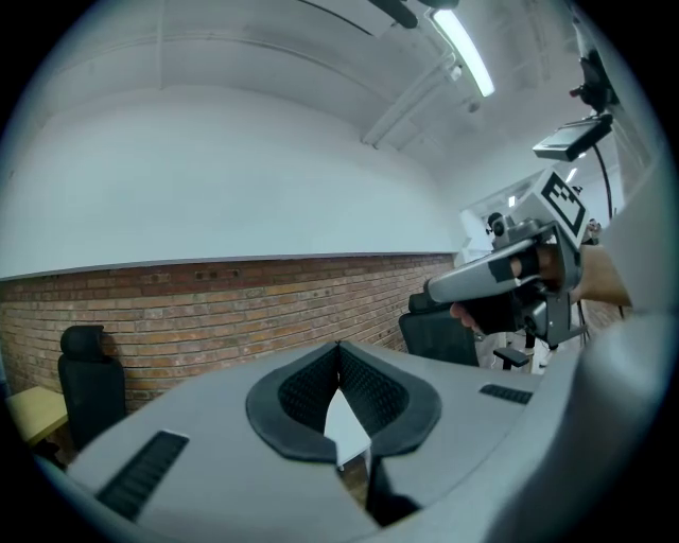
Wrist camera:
- Along the viewing direction, how far away is pixel (360, 237)?
- The camera sees pixel (360, 237) at a depth of 1106 mm.
- I want to know how far pixel (414, 274) is from pixel (349, 248).
- The real-world distance between pixel (414, 274) and pixel (349, 248) is approximately 975 mm.
- I want to know how far pixel (239, 227) is from the camera.
- Looking through the camera, pixel (239, 227) is about 687 mm away.
- Figure out the depth difference between pixel (414, 274) and the closer pixel (373, 310)
- Measured from the camera, pixel (414, 274) sits behind pixel (373, 310) by 430 mm.
- Depth estimate for pixel (349, 248), please.
- The camera is separated from pixel (349, 248) by 1027 mm.
